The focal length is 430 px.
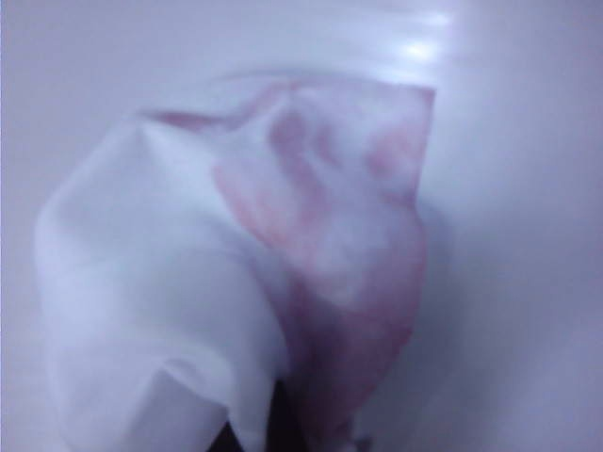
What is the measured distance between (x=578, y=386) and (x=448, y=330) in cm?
2.7

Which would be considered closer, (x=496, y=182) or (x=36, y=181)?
(x=496, y=182)

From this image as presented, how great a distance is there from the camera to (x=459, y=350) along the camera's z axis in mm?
95

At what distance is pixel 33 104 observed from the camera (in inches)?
4.53

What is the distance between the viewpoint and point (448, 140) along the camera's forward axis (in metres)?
0.091

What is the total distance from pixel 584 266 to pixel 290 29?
8.0 centimetres

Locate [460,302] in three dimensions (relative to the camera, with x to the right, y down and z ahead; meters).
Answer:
(0.034, 0.017, 0.094)

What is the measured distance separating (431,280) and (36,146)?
108 millimetres

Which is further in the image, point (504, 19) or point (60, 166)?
point (60, 166)

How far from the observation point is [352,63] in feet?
0.311

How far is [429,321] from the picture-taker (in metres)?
0.096

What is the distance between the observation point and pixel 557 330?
0.090 metres

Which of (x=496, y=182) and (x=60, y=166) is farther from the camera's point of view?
(x=60, y=166)

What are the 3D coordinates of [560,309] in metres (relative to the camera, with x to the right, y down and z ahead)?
(0.052, 0.018, 0.089)

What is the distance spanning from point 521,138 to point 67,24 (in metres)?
0.113

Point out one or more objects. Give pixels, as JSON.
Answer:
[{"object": "pink-smeared wipes", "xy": [236, 282]}]

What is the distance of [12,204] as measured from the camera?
4.72 inches

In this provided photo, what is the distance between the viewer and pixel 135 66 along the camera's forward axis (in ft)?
0.353
